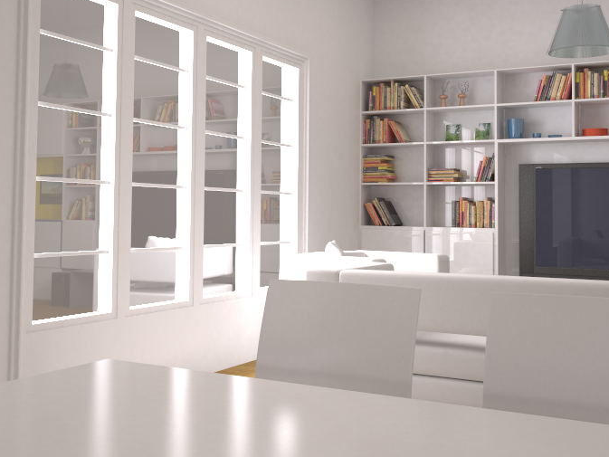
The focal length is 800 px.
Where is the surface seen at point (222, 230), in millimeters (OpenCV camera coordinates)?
(-605, 13, 5871)

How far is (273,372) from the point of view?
2368mm

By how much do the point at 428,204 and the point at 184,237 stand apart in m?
3.14

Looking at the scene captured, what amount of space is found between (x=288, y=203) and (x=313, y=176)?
45 cm

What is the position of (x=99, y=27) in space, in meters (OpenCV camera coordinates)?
(-1.21, -1.18, 4.60)

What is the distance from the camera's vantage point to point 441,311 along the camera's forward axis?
3.75 m

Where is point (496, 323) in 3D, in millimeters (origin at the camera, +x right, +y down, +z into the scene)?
(492, 242, 2125)

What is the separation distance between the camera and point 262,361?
2381 mm

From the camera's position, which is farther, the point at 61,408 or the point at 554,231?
the point at 554,231

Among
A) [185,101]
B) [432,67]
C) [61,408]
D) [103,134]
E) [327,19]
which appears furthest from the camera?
[432,67]

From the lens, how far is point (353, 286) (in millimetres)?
2365

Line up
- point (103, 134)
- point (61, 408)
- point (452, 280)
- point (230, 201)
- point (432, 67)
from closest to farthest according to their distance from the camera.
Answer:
point (61, 408)
point (452, 280)
point (103, 134)
point (230, 201)
point (432, 67)

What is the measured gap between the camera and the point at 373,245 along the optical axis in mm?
7993

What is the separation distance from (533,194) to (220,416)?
20.9 ft

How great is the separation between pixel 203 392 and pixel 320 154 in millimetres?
5526

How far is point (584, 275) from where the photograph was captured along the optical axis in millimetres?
7339

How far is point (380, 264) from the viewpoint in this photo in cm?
453

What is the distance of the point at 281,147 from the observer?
667 centimetres

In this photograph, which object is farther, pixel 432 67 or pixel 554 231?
pixel 432 67

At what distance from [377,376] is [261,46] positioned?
4428mm

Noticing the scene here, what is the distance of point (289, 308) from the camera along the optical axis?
2406 mm

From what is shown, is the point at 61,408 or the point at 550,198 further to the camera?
the point at 550,198

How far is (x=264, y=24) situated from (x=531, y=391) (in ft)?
15.6
